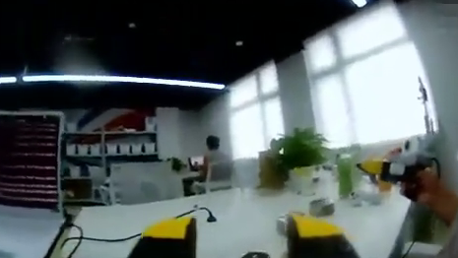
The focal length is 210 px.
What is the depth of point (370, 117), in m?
2.238
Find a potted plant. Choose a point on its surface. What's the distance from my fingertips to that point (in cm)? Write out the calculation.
Where the fingertips would meet: at (239, 205), depth ~ 12.4 cm
Potted plant: at (301, 150), depth ~ 114.4 cm
Forward = object depth - fingertip depth = 114.4 - 12.4 = 102.0 cm
Right of the fingertips ~ 34.1 cm
Down from the fingertips ~ 8.5 cm
Total distance = sqrt(forward**2 + right**2 + down**2) = sqrt(102.0**2 + 34.1**2 + 8.5**2) = 107.9 cm
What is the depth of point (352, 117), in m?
2.472
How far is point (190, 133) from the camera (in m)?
5.790
